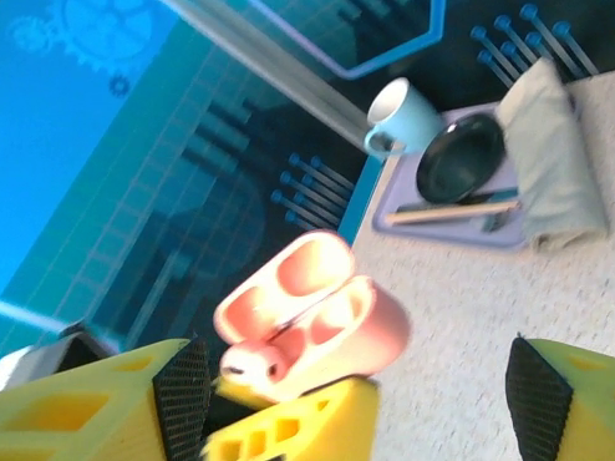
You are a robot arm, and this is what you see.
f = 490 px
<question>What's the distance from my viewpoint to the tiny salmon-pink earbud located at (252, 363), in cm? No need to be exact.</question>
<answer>16</answer>
